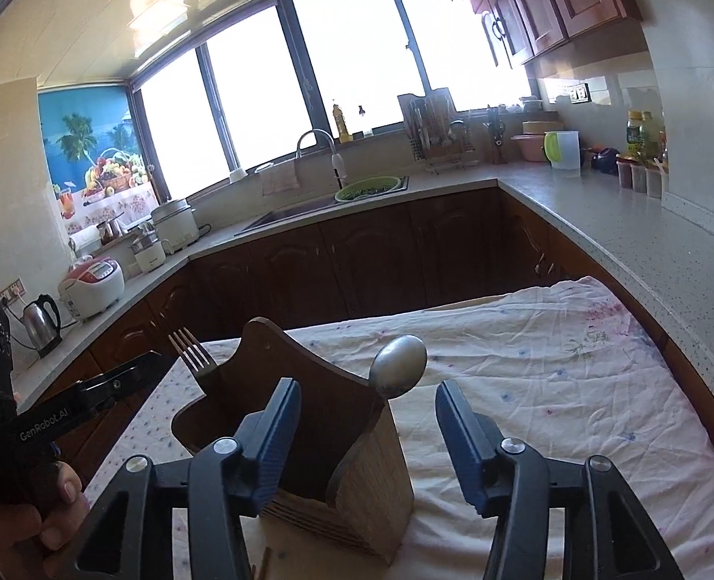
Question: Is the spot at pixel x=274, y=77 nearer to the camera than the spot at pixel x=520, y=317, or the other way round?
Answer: spot at pixel x=520, y=317

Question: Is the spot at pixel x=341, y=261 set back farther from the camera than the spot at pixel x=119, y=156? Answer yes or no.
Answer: no

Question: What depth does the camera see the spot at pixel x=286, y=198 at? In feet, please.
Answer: 5.7

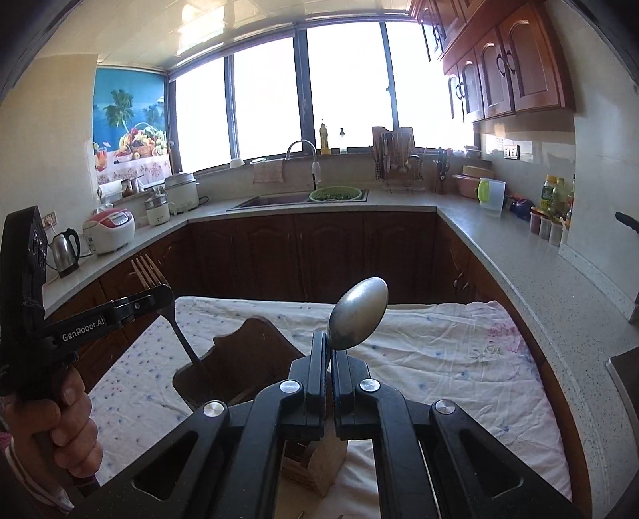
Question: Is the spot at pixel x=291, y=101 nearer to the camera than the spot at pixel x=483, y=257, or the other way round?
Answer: spot at pixel x=483, y=257

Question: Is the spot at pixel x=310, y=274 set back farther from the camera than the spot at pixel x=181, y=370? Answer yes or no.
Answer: yes

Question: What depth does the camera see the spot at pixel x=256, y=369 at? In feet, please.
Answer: 0.6

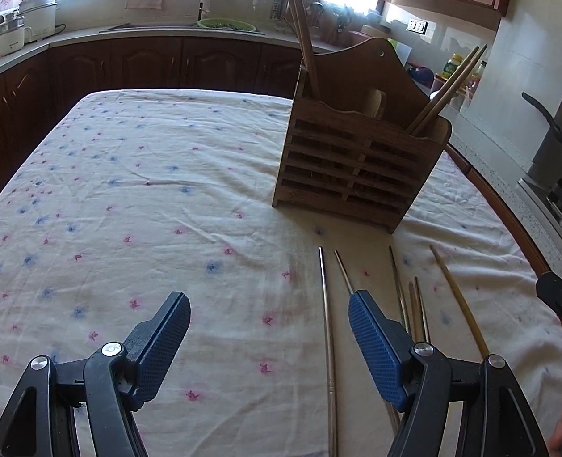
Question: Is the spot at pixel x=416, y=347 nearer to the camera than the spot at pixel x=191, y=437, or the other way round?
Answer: spot at pixel x=416, y=347

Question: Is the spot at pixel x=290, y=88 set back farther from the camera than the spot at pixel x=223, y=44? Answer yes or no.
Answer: yes

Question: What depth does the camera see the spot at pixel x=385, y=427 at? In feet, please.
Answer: 0.5

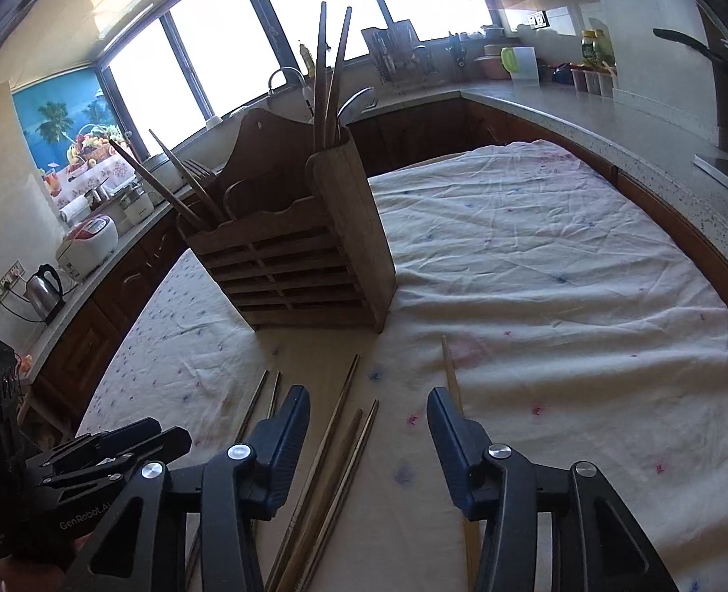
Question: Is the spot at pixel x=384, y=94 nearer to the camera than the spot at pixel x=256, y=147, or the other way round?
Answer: spot at pixel x=256, y=147

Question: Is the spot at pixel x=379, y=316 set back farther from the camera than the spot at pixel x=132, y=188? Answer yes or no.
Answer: no

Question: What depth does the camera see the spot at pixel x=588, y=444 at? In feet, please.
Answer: 0.4

